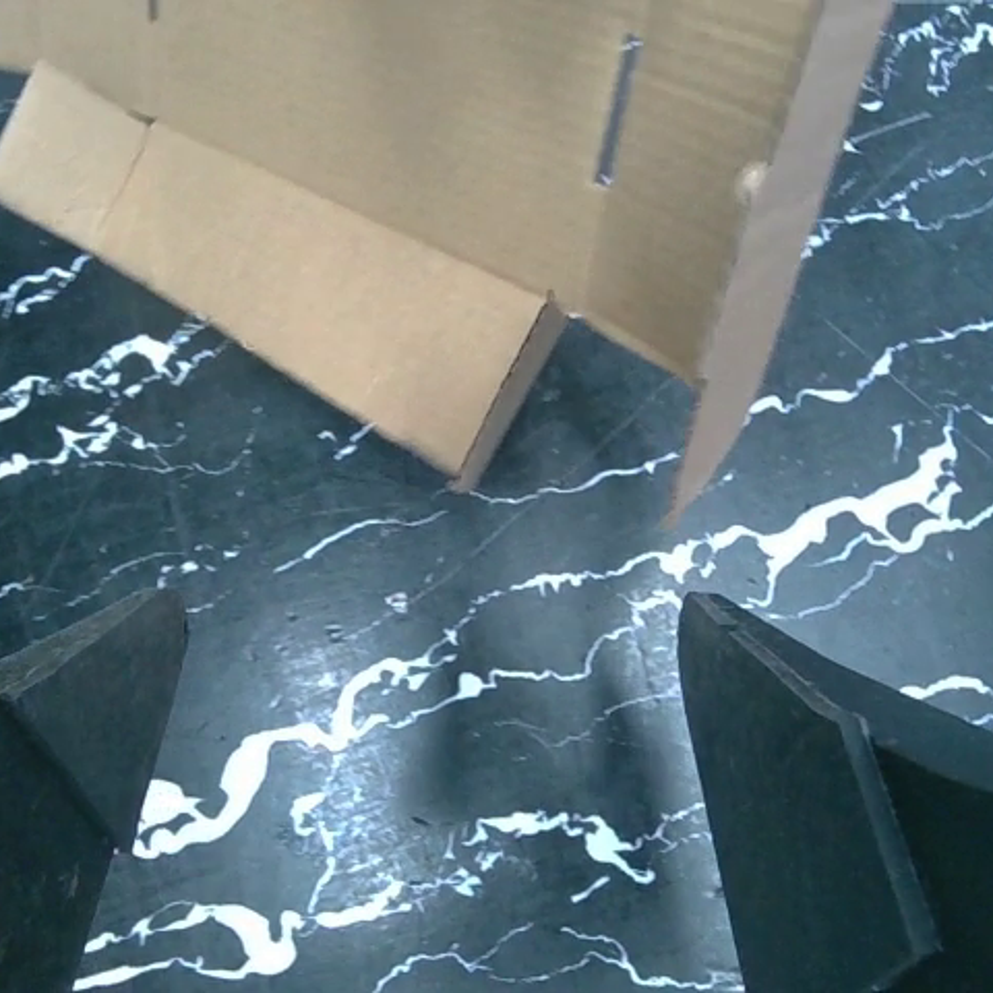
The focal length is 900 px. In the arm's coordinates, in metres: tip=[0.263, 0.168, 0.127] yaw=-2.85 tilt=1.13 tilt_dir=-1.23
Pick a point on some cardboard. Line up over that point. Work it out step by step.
Cardboard: at (394, 176)
Going straight down, the gripper lands at: (479, 664)
Gap right in the image: about -0.016 m
Gap up in the image: about 0.122 m
Image right, in the arm's axes = (cos(yaw), sin(yaw)) = (cos(-2.85), sin(-2.85)) = (-0.958, -0.287)
Image up, in the arm's axes = (-sin(yaw), cos(yaw)) = (0.287, -0.958)
Move = gap right * image right + gap up * image up = -0.016 * (-0.958, -0.287) + 0.122 * (0.287, -0.958) = (0.050, -0.112) m
Target = tip + move = (0.263, 0.168) + (0.050, -0.112) = (0.313, 0.056) m
Length of the move = sqrt(0.050^2 + (-0.112)^2) = 0.123 m
Lined up before the move (within 0.02 m)? 0.123 >= 0.02, so no
